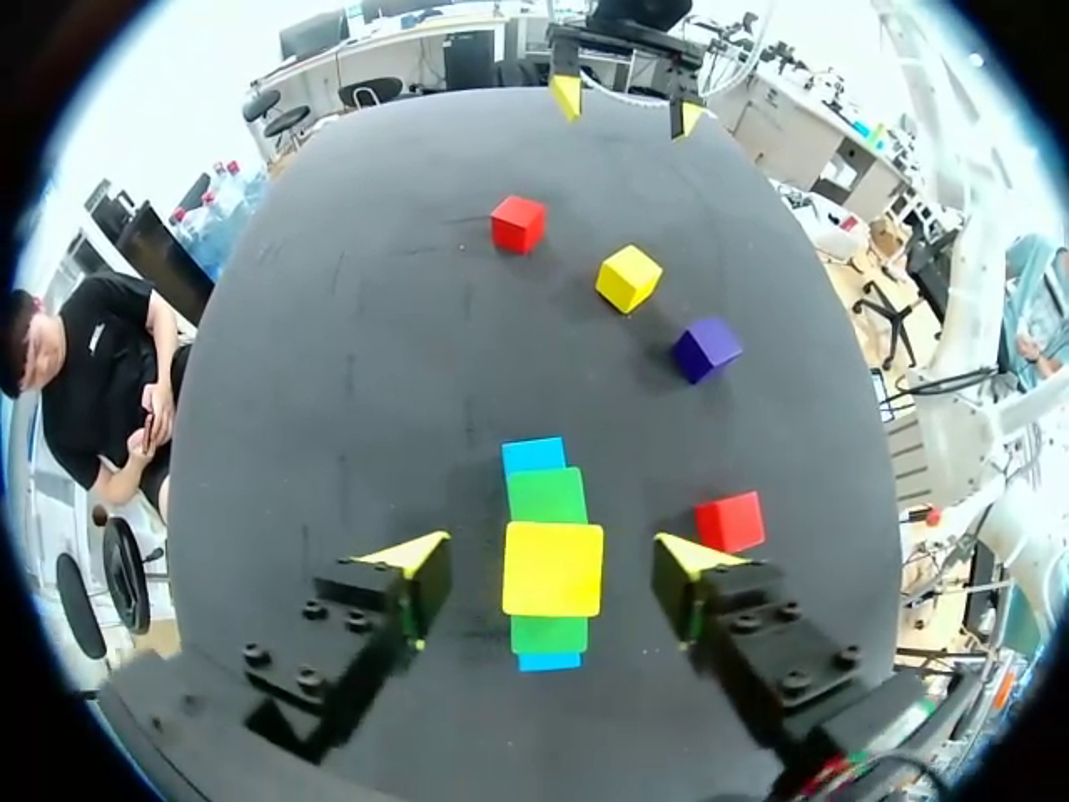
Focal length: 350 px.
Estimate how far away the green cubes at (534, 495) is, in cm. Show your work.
True size ≈ 3.1 cm
Opposite edges: (508, 495), (583, 495)
Size in the image = 583 - 508 = 75 px
Depth = focal length * true size / size in the image = 350 * 3.1 / 75 = 14.5 cm
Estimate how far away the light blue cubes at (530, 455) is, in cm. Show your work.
True size ≈ 3.1 cm
Opposite edges: (503, 461), (564, 449)
Size in the image = sqrt((564 - 503)^2 + (461 - 449)^2) = 62 px
Depth = focal length * true size / size in the image = 350 * 3.1 / 62 = 17.5 cm
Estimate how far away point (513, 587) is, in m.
0.10
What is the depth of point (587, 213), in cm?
27.8
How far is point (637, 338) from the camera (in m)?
0.24
